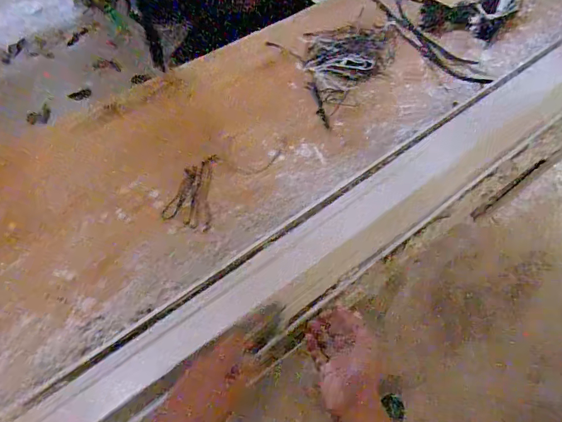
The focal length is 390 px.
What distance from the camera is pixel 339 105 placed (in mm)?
805

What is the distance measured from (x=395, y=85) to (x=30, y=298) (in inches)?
31.50

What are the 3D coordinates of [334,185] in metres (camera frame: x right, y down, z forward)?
(0.101, -0.048, 0.712)

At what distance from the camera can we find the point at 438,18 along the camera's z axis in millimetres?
927

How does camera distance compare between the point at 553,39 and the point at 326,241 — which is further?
the point at 553,39

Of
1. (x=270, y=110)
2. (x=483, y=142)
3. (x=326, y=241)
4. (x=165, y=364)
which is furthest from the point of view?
(x=270, y=110)

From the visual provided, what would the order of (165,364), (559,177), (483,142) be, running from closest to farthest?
1. (165,364)
2. (483,142)
3. (559,177)

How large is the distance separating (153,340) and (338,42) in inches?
27.96

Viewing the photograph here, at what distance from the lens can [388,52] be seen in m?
0.87

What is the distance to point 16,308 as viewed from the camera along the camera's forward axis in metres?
0.61

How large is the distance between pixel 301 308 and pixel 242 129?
391 millimetres

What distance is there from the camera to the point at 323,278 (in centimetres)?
58.0

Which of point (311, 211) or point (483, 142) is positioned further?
point (483, 142)

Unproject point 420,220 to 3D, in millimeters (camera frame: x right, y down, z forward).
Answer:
(243, 17, 658)

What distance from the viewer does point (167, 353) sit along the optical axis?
1.763ft

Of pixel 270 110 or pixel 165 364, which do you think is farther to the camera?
pixel 270 110

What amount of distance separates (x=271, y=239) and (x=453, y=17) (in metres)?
0.74

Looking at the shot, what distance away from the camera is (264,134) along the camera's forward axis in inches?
30.49

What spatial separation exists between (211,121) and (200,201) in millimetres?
186

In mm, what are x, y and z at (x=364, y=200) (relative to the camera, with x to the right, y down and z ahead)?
(140, -17, 638)

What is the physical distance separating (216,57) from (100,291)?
0.56 metres

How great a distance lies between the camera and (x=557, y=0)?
1014 mm

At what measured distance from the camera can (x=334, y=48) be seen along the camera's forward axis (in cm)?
85.7
